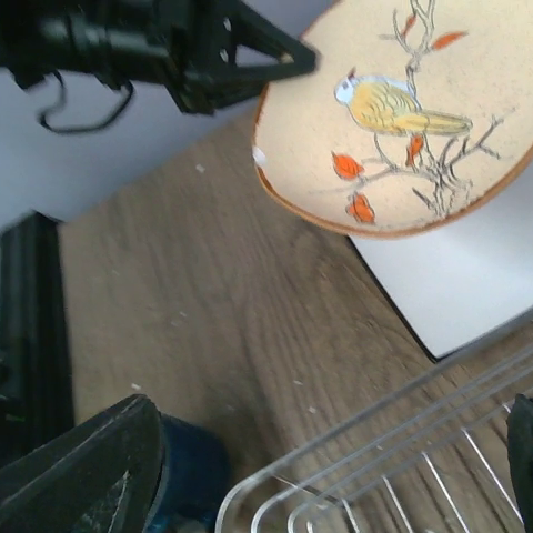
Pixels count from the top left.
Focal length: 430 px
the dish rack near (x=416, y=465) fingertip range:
23.4 centimetres.
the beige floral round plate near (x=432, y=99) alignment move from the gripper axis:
Right by 5.8 centimetres / up by 5.3 centimetres.
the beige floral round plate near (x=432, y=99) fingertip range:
21.9 centimetres.
